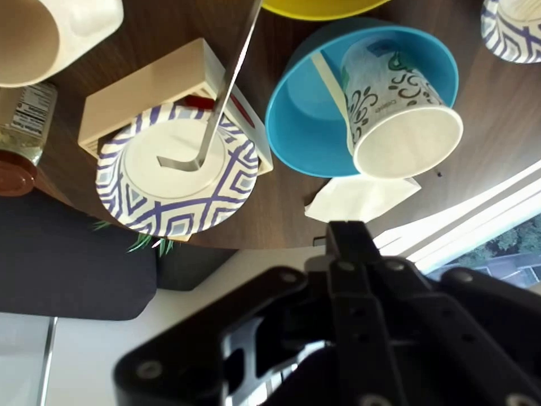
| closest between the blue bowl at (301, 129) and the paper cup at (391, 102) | the paper cup |
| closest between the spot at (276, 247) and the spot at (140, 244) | the spot at (276, 247) |
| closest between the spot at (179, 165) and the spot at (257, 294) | the spot at (257, 294) |
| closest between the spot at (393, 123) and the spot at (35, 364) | the spot at (393, 123) |
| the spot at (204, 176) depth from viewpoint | 17.3 inches |
